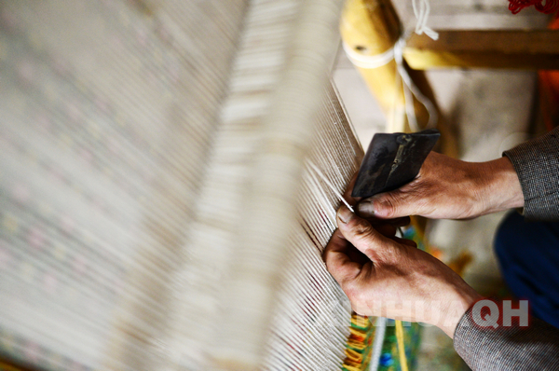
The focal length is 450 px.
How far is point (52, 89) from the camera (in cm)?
27.4
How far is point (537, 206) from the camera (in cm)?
65.0
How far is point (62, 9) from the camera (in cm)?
27.6
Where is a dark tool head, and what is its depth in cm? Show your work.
Position in the image: (393, 161)
Opposite edges: (351, 193), (435, 130)
Size in pixels = sqrt((435 - 351)^2 + (193 - 130)^2) = 105 px
Actual size: about 11.5 cm
Depth = focal length * actual size / size in pixels = 450 * 11.5 / 105 = 49.3 cm
